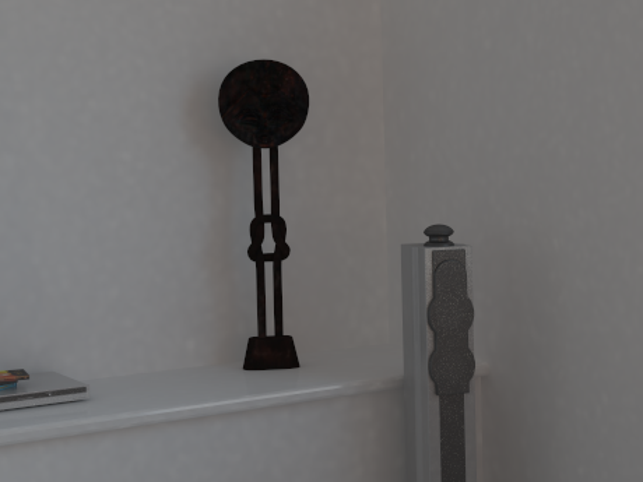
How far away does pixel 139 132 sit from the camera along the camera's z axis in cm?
450

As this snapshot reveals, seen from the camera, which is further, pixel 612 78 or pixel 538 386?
pixel 538 386

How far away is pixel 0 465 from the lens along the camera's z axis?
12.1 ft

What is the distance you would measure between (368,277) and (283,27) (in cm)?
106

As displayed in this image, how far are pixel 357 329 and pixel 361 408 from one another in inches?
28.8

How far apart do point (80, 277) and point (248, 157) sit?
80 centimetres

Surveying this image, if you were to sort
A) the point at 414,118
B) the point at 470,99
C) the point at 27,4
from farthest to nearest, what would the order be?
the point at 414,118 → the point at 470,99 → the point at 27,4

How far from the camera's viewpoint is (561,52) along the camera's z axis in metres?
4.12

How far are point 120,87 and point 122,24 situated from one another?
0.74ft

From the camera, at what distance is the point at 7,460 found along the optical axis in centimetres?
368

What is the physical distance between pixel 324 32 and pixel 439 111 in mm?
570

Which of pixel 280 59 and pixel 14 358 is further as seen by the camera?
pixel 280 59

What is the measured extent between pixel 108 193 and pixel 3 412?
0.93 metres

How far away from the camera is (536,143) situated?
4255 mm

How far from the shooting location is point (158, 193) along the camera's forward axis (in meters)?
4.54

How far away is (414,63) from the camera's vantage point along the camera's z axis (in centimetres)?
484

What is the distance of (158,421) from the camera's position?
12.7 feet

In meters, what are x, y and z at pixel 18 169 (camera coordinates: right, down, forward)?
(-1.04, -0.25, 4.27)

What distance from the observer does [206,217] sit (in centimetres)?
465

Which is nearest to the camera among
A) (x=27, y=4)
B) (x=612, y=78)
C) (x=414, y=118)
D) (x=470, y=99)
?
(x=612, y=78)

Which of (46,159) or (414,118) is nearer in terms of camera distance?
(46,159)

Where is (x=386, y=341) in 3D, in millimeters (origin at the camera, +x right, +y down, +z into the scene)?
(267, 413, 5097)

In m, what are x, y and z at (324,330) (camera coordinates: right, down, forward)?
(0.01, 0.36, 4.94)
